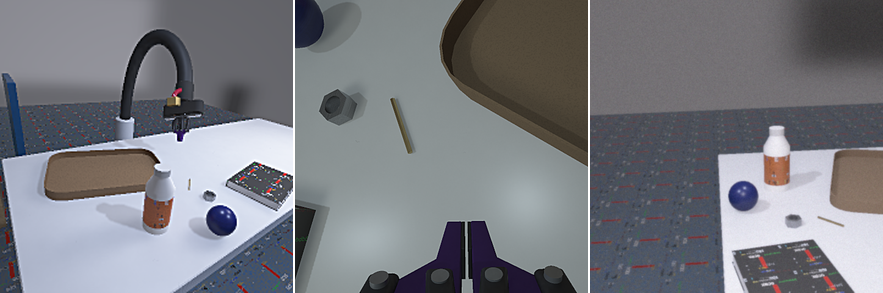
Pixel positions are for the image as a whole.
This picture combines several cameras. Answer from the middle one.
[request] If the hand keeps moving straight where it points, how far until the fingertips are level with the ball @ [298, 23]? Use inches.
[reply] 7.1 inches
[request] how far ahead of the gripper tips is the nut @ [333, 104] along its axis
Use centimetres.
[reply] 15.9 centimetres
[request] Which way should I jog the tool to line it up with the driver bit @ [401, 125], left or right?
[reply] left
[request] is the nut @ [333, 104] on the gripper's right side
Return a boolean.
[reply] false
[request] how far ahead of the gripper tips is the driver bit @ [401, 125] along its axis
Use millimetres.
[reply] 125 millimetres
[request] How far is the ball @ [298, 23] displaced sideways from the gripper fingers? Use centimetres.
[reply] 15.0 centimetres left
